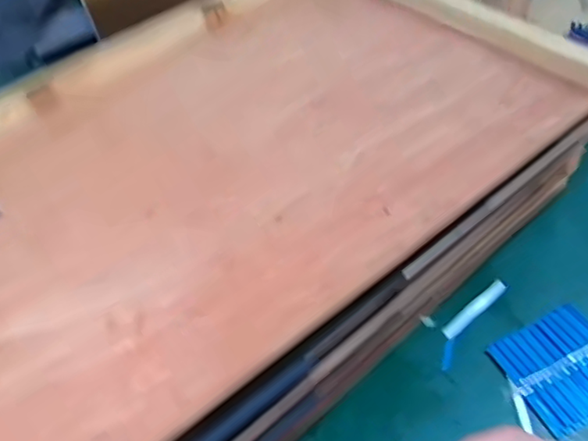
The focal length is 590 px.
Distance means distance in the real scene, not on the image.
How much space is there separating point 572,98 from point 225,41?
0.271 metres

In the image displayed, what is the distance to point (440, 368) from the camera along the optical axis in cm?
39.5

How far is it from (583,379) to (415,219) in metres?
0.161

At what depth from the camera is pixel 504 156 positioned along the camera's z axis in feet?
1.260

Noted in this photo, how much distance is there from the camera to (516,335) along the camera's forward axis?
40.7 cm

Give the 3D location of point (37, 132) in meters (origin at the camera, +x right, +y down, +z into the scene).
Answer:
(-0.189, -0.064, 0.436)

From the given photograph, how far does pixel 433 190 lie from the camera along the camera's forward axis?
364 mm

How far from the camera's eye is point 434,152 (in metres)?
0.387

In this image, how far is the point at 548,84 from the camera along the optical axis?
0.426 metres

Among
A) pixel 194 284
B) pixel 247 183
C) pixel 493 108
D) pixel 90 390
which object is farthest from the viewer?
pixel 493 108

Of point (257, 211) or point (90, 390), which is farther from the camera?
point (257, 211)

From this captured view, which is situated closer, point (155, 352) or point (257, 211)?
point (155, 352)

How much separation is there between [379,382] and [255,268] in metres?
0.133

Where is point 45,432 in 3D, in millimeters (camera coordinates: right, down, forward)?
(-118, 101, 272)

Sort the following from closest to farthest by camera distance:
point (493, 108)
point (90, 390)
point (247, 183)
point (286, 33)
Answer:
1. point (90, 390)
2. point (247, 183)
3. point (493, 108)
4. point (286, 33)

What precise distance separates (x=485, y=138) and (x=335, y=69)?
12.0 centimetres

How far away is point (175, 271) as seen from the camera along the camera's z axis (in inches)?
13.17

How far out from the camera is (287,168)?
1.255 ft

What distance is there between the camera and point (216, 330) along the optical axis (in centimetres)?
30.7

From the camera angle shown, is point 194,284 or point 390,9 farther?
point 390,9

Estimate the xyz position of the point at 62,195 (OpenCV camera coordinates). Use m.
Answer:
(-0.152, -0.015, 0.384)

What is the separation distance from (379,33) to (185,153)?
185mm

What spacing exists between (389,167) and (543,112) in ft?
0.395
